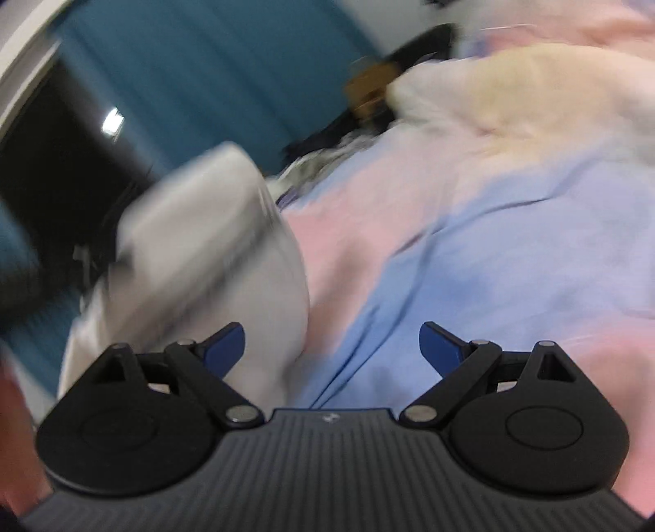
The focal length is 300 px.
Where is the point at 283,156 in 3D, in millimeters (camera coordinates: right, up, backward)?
(-278, 542, -1567)

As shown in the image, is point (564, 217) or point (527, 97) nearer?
point (564, 217)

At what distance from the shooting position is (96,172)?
1.42 metres

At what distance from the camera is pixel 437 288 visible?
274mm

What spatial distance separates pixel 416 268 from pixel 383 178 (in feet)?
0.67

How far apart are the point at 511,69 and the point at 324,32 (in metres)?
1.58

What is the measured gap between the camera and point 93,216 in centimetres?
147.7

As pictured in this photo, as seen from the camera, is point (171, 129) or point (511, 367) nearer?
point (511, 367)

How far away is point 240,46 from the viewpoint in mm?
1305

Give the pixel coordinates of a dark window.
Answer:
(62, 163)

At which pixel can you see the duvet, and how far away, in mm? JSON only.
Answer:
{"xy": [491, 228], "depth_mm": 278}

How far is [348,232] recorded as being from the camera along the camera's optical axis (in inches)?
16.75

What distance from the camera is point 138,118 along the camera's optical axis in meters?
1.20

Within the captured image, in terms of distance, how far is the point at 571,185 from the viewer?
23.3 centimetres

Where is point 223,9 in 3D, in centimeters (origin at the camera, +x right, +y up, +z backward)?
(-61.6, 137.5, -118.9)

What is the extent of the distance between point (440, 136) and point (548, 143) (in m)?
0.20

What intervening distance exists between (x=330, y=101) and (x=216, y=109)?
63.3 centimetres

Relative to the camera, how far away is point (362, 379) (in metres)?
0.25

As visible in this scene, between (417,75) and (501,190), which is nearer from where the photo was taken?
(501,190)
